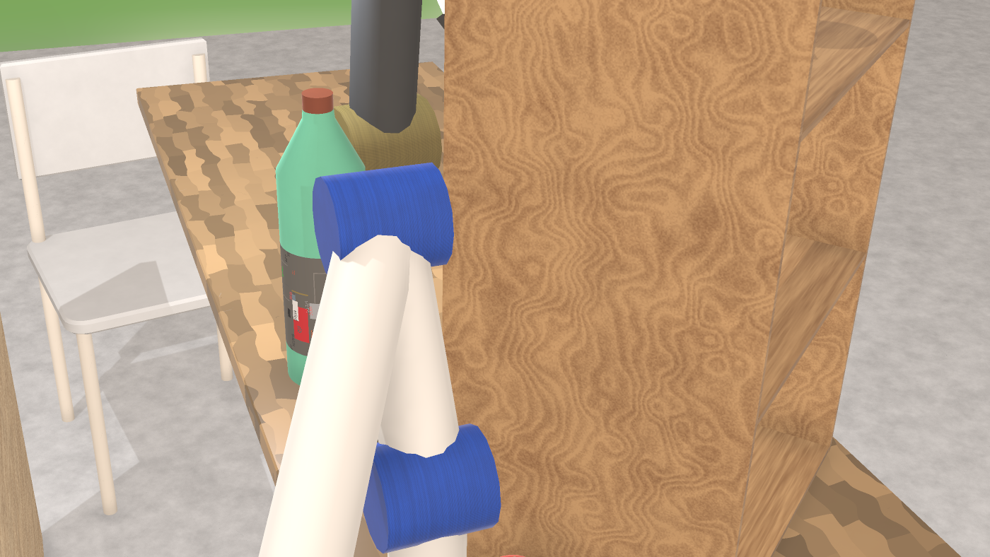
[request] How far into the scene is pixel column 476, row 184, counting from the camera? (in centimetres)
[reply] 88.2
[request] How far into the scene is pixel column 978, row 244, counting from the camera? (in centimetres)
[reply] 376.7
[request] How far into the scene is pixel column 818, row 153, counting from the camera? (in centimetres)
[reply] 108.0
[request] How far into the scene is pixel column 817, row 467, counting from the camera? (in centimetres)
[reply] 116.4
